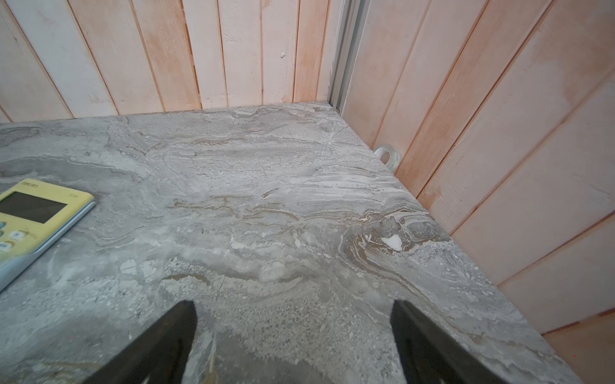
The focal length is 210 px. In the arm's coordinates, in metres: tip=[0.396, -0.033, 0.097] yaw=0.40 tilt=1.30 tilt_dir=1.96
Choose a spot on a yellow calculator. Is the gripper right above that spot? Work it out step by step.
Yellow calculator: pixel (41, 208)
Spot straight below the gripper: (288, 362)
Gap right in the picture ≈ -0.236 m
Gap up in the picture ≈ 0.097 m
Picture right, in the arm's axes = (cos(yaw), sin(yaw)) = (cos(0.40), sin(0.40)) = (0.921, 0.389)
Picture up, in the arm's axes = (-sin(yaw), cos(yaw)) = (-0.389, 0.921)
Move = gap right × picture right + gap up × picture up = -0.236 × (0.921, 0.389) + 0.097 × (-0.389, 0.921) = (-0.255, -0.002) m
New position = tip + move = (0.396, -0.033) + (-0.255, -0.002) = (0.141, -0.035) m
Distance to move = √((-0.255)² + (-0.002)²) = 0.255 m
Lined up (within 0.02 m)? 0.255 ≥ 0.02, so no
